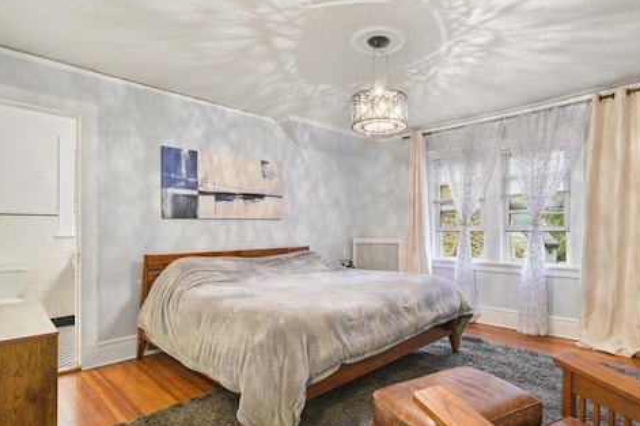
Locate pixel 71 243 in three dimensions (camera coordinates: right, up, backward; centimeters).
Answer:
(-297, -39, -484)

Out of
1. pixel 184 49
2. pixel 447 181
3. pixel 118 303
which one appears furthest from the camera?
pixel 447 181

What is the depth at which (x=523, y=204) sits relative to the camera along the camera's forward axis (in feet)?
12.9

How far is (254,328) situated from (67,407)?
1.49 meters

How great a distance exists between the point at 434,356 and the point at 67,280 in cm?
441

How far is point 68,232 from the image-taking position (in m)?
4.80

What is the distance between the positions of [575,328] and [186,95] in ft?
15.0

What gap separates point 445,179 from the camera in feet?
15.3

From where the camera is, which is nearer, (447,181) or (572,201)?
(572,201)

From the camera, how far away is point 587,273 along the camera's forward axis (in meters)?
3.24

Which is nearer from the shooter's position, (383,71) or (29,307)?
(29,307)

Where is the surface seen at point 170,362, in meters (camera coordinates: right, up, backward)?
(-1.27, -1.32, -3.29)

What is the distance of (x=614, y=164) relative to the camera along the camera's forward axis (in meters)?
3.13

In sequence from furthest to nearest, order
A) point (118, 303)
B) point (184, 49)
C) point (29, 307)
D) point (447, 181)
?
point (447, 181), point (118, 303), point (184, 49), point (29, 307)

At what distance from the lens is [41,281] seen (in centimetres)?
462

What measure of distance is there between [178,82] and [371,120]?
1939 millimetres

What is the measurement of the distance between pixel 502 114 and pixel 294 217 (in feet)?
8.98

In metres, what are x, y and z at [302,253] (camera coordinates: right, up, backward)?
(-0.18, -0.48, -4.29)

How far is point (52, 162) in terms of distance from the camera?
4766 millimetres

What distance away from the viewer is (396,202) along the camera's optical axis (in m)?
5.10

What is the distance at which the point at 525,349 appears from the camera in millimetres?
3092

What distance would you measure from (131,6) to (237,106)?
175cm

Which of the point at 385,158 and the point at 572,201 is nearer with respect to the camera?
the point at 572,201
